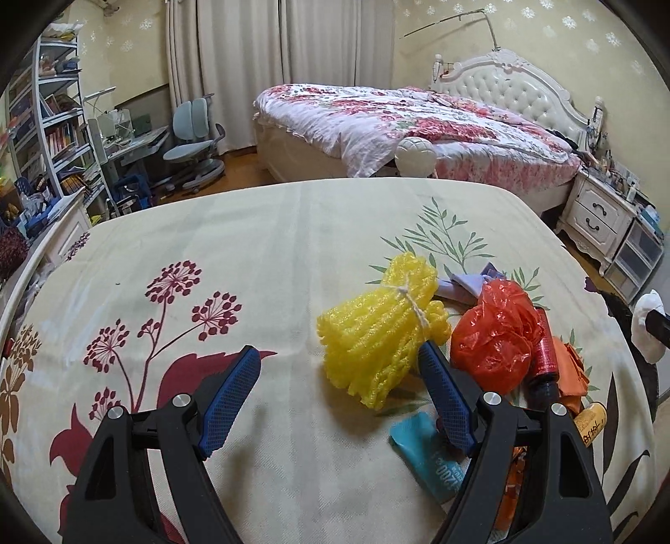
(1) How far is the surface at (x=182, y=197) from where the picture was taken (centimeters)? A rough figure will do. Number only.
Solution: 175
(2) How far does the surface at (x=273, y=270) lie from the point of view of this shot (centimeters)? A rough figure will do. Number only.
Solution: 20
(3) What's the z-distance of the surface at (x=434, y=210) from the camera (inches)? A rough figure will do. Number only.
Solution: 10
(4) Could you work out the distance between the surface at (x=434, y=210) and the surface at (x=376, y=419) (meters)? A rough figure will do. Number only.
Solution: 0.23
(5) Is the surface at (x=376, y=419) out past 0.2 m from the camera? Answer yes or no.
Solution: No
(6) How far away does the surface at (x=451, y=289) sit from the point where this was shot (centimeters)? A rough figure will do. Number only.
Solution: 17
